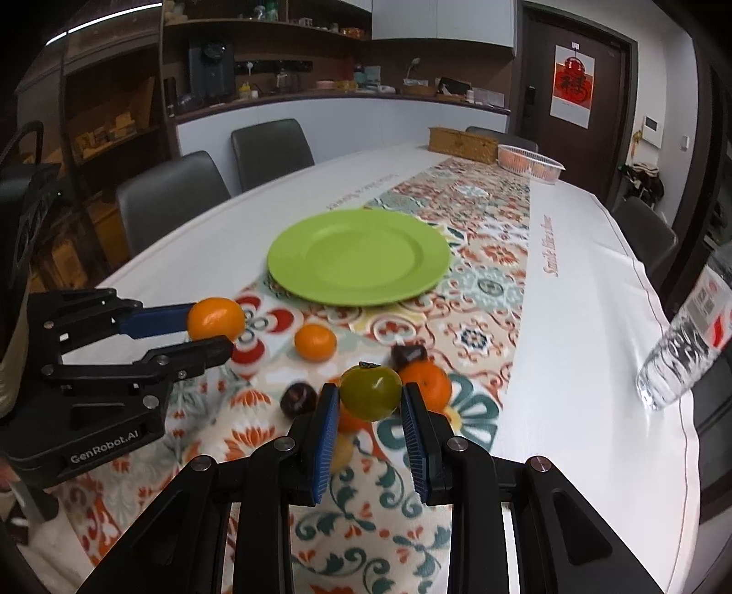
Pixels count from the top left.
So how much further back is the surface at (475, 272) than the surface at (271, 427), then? 144 millimeters behind.
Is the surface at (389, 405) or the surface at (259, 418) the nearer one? Pretty sure it's the surface at (389, 405).
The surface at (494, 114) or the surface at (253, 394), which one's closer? Pretty sure it's the surface at (253, 394).
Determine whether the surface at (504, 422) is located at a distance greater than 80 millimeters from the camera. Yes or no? yes
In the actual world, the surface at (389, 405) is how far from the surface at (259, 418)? The distance is about 123 millimeters.
